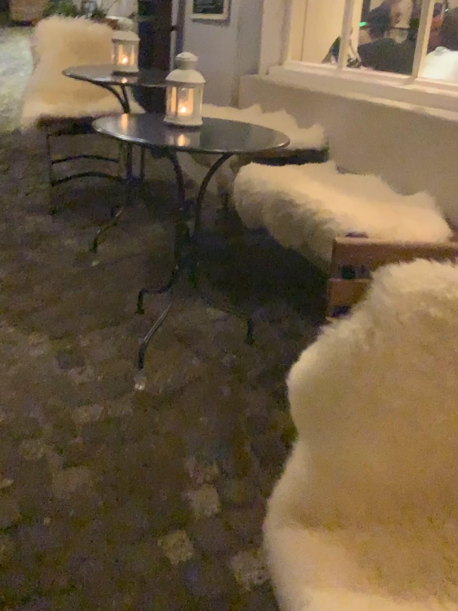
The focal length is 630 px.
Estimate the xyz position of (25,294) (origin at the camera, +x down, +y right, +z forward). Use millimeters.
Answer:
(-45, -804, 2460)

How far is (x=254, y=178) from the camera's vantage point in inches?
91.5

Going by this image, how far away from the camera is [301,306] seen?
97.0 inches

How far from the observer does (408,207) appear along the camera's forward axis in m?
1.93

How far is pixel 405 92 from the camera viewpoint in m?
2.28

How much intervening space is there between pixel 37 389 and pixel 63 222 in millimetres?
1354

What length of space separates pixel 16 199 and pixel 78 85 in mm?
686

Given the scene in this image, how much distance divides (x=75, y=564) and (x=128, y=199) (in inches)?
91.8

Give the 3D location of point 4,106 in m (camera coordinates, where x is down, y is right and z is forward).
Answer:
(-1.54, -1.74, 4.80)

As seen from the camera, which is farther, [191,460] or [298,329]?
[298,329]

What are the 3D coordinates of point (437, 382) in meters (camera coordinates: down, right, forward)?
(0.11, 0.31, 0.93)

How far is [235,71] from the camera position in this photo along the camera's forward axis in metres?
3.32

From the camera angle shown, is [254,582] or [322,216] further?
[322,216]

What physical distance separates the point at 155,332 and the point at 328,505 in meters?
1.35

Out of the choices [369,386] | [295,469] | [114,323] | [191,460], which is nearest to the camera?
[369,386]

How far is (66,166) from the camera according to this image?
3856 millimetres

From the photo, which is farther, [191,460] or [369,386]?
[191,460]

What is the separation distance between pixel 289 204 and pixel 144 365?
72 centimetres

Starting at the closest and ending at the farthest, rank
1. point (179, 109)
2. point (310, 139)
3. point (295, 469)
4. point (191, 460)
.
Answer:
point (295, 469) < point (191, 460) < point (179, 109) < point (310, 139)

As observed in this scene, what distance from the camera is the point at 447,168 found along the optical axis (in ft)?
6.40

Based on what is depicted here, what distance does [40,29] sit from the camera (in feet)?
11.0

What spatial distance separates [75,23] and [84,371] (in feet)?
7.16

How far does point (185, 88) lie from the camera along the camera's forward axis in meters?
1.88
